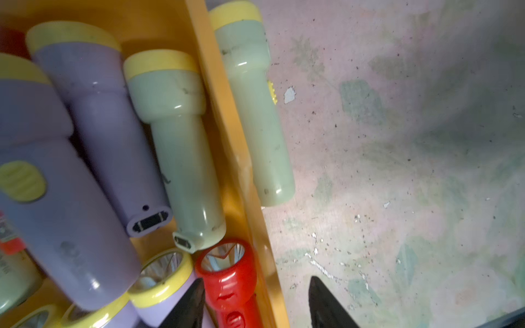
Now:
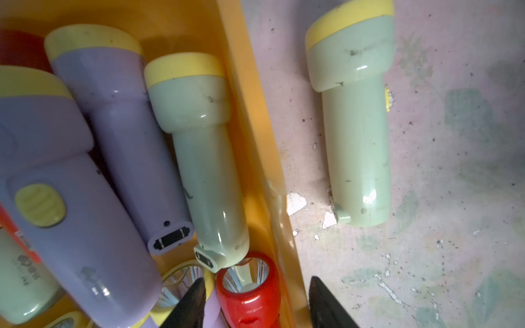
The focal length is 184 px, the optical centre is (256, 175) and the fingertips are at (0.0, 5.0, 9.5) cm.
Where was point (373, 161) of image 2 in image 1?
[263, 145]
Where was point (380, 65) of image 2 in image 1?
[257, 62]
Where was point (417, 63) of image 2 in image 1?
[310, 61]
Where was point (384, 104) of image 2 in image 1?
[270, 95]
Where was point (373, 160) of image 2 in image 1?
[263, 144]
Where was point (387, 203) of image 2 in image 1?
[288, 183]
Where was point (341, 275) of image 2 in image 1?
[274, 258]
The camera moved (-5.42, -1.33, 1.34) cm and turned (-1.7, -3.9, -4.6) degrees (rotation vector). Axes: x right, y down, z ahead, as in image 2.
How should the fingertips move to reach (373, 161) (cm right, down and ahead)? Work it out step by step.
Same point in image 1: (263, 145)
Lens distortion: small
Corrected for the turn = (263, 145) rotated by (1.7, 3.9, 4.6) degrees = (278, 140)
Parallax in x = 278 - 373 = -95 px
Pixels from centre = 278 - 256 = 22 px
Depth = (focal length * move right - pixels from centre * move ahead) / parallax = (184 * (-5.42) - 22 * 1.34) / (-95) = (-997.28 - 29.48) / (-95) = -1026.76 / (-95) = 10.8 cm
Right of the camera = (x - centre x) * depth / focal length = (373 - 256) * 10.8 / 184 = 6.9 cm
Down from the camera = (y - centre y) * depth / focal length = (161 - 175) * 10.8 / 184 = -0.8 cm
Offset = (right, down, depth) - fingertips = (6.9, -0.8, 10.8) - (0.0, 5.0, 9.5) = (6.9, -5.8, 1.3) cm
Between the fingers? no
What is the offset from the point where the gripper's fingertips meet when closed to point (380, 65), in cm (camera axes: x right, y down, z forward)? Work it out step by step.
Same point in image 1: (257, 62)
Lens distortion: small
Corrected for the turn = (257, 62) rotated by (1.7, 3.9, 4.6) degrees = (279, 55)
Parallax in x = 279 - 380 = -101 px
Pixels from centre = 279 - 256 = 23 px
Depth = (focal length * move right - pixels from centre * move ahead) / parallax = (184 * (-5.42) - 23 * 1.34) / (-101) = (-997.28 - 30.82) / (-101) = -1028.1 / (-101) = 10.2 cm
Right of the camera ≈ 6.9 cm
Down from the camera ≈ -5.7 cm
Offset = (right, down, depth) - fingertips = (6.9, -5.7, 10.2) - (0.0, 5.0, 9.5) = (6.9, -10.7, 0.7) cm
Between the fingers? no
